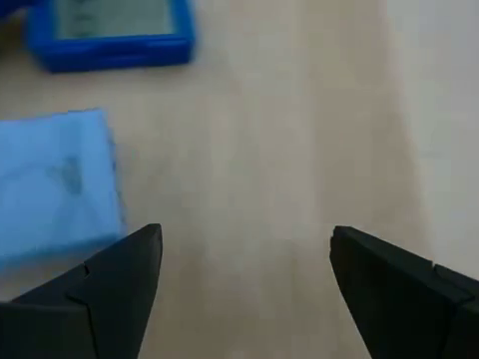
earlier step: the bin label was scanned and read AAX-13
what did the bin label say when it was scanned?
AAX-13
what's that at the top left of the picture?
a dark blue object with a greyish panel
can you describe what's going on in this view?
two black gripper jaws are open above a pale, wood-like surface, with nothing between them. a light blue block sits at the left, and a darker blue thing with a greyish panel is partly visible at the top left. the picture is fairly blurry.
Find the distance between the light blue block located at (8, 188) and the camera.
Roughly 9.5 centimeters
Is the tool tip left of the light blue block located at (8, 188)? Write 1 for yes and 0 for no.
0
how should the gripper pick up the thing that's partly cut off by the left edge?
move over to the left, line the jaws up on opposite sides of it, and close gently in case it's soft.
